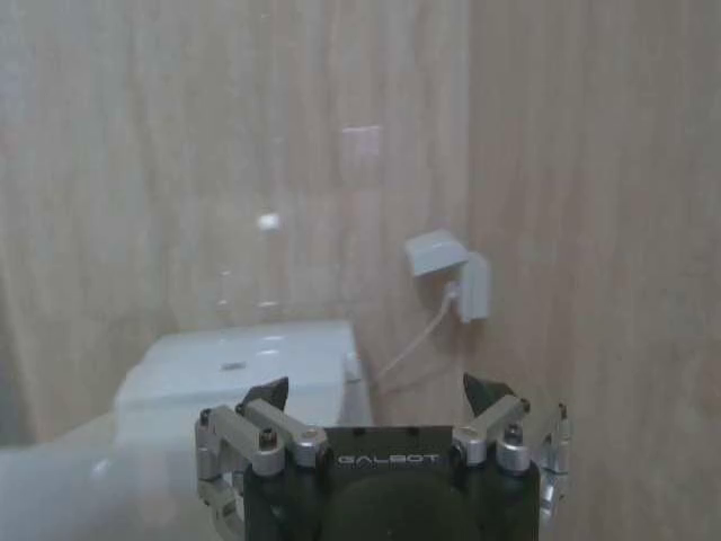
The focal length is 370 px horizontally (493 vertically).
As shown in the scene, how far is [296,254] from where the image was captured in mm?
745

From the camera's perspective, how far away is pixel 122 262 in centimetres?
74.4

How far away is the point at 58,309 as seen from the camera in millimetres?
745

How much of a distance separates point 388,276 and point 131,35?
1.952 feet

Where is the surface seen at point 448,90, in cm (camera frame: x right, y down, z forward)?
(17.0, -27.6, 73.1)

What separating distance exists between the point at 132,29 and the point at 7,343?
546 mm

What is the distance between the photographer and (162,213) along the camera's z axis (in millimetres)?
735

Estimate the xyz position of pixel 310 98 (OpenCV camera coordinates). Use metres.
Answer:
(-0.106, -0.259, 0.716)

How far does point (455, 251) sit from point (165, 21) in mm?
619

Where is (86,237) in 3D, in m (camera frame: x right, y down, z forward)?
(-0.562, -0.055, 0.730)

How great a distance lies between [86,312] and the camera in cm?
75.3

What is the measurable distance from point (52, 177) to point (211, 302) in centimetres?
35.1

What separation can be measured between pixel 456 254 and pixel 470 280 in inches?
1.56

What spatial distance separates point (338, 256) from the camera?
749 mm

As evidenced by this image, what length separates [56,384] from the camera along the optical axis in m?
0.773

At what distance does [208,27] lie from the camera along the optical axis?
682 mm

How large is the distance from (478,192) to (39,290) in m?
0.885

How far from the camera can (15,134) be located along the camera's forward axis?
69.3cm
